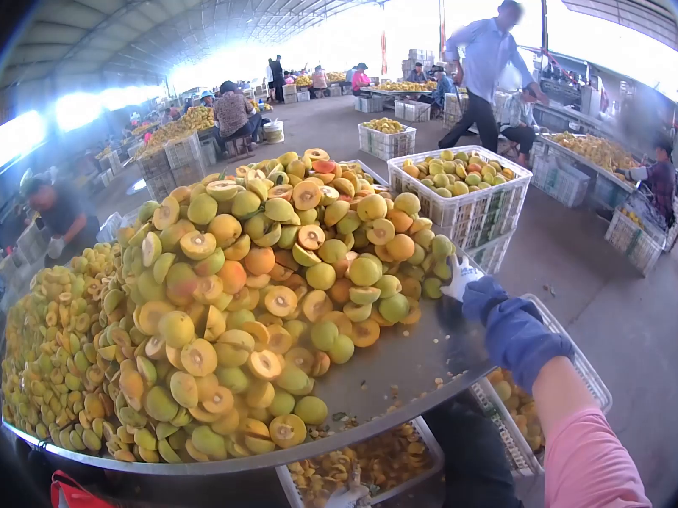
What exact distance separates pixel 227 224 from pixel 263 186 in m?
0.112

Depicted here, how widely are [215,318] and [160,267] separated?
0.134 metres

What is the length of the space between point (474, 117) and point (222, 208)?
6.199 ft

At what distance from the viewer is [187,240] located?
413mm

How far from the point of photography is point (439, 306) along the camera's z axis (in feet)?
2.034

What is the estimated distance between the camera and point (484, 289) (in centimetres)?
43.0

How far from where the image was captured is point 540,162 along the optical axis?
5.582 ft

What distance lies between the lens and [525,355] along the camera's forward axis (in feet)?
0.911

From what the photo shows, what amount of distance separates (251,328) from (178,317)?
13.5 centimetres

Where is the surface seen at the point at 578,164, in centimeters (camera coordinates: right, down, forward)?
(204.6, -77.1, 143.2)

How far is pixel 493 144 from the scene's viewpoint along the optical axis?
1.574 metres

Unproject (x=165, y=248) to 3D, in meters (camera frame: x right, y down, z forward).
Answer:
(-0.324, -0.009, 0.410)

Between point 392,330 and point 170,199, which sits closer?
point 170,199

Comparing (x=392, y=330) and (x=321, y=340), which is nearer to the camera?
(x=321, y=340)

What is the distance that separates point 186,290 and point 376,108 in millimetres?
4956

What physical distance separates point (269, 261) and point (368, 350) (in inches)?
11.39

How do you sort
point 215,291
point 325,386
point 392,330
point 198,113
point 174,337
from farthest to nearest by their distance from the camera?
point 198,113
point 392,330
point 325,386
point 215,291
point 174,337

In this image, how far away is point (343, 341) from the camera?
1.618 ft

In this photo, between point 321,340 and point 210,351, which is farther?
point 321,340

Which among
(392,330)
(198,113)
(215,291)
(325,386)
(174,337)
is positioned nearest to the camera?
(174,337)

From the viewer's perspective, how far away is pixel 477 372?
16.61 inches

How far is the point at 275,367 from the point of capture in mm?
432

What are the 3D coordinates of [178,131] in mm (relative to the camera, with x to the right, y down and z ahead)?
(-2239, -1657, 2799)
